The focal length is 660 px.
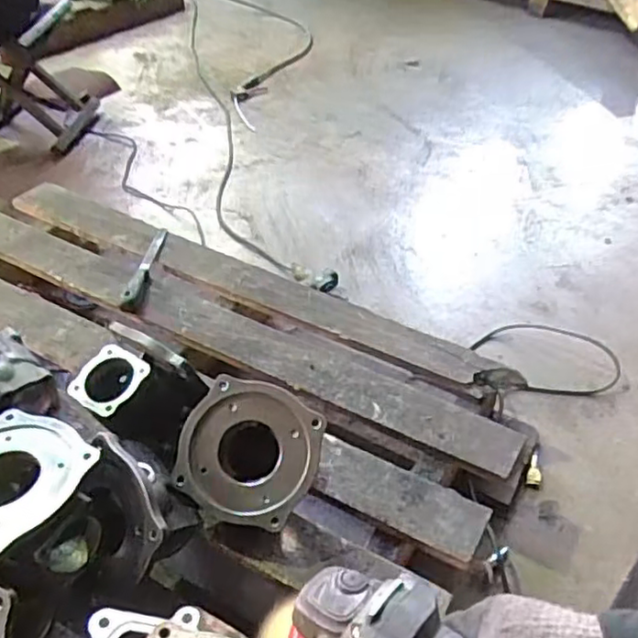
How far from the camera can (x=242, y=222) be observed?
1500mm

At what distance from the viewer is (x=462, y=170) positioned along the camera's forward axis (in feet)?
5.365

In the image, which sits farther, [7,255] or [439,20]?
[439,20]

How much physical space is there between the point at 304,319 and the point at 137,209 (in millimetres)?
684

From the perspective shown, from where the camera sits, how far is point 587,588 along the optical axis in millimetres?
835

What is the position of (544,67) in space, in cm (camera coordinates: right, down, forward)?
(66.7, -74.0, 197.8)

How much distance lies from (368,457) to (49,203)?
0.841 meters

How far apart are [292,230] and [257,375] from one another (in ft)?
1.789

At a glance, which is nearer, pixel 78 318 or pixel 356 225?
pixel 78 318

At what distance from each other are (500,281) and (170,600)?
35.76 inches

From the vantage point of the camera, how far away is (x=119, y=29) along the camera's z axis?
7.514 ft

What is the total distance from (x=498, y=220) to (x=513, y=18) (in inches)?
45.92

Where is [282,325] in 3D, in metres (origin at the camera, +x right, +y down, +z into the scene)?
(-0.059, 0.012, 1.077)

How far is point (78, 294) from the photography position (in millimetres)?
1142

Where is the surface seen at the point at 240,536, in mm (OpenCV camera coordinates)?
(-89, 248, 738)

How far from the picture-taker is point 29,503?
2.074ft

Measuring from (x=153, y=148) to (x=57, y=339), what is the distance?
2.996ft

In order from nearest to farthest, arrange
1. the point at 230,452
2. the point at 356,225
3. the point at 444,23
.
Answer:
1. the point at 230,452
2. the point at 356,225
3. the point at 444,23

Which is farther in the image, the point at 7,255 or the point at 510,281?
the point at 510,281

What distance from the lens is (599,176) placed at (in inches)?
62.05

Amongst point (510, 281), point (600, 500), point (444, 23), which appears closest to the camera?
point (600, 500)

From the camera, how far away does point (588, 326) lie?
1210 millimetres

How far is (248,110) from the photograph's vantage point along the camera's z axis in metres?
1.915
